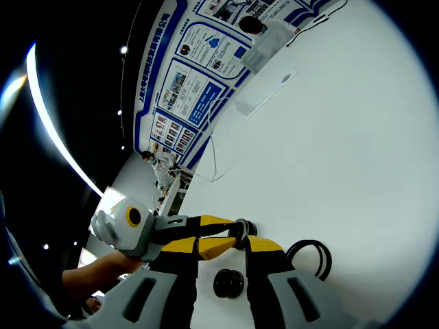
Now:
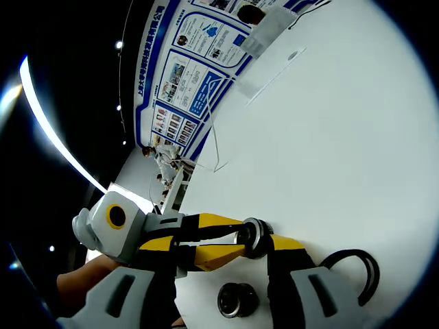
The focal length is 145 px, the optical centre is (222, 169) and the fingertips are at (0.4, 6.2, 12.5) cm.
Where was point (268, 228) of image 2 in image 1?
[253, 227]
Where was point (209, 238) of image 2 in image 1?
[209, 234]
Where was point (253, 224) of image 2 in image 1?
[242, 223]
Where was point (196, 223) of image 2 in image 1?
[198, 222]
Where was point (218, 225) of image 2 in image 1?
[215, 223]
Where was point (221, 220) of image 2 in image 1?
[218, 220]
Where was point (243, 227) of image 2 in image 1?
[234, 225]
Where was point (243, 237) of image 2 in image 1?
[234, 232]
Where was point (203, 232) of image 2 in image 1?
[203, 229]
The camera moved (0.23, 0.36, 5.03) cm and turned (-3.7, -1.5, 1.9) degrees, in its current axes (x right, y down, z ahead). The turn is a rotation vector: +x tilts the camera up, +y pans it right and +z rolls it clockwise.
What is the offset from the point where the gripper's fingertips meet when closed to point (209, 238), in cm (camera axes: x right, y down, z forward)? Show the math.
In image 1: (209, 234)
Lens distortion: too large to triangulate
Depth ≈ 14.8 cm
Right of the camera ≈ -1.4 cm
Down from the camera ≈ 7.6 cm
Offset = (right, down, depth) − fingertips = (-1.4, 7.6, 14.8) − (0.4, 6.2, 12.5) = (-1.8, 1.4, 2.3) cm
Would closing now pinch that exact spot? no
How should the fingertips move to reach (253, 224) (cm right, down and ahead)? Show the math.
In image 1: (242, 223)
Lens distortion: small
Without the rotation = (242, 223) rotated by (3.7, 1.5, -1.9) degrees = (247, 212)
Shift in y = 212 − 224 = -12 px
Pixels from centre = 212 − 169 = 43 px
Depth = (focal length × move down − pixels from centre × move ahead) / shift = (145 × 0.36 − 43 × 5.03) / (-12) = (52.2 − 216.29) / (-12) = -164.09 / (-12) = 13.7 cm
Right of the camera ≈ 3.2 cm
Down from the camera ≈ 5.5 cm
Offset = (right, down, depth) − fingertips = (3.2, 5.5, 13.7) − (0.4, 6.2, 12.5) = (2.8, -0.7, 1.2) cm
Would closing now pinch that exact spot? maybe
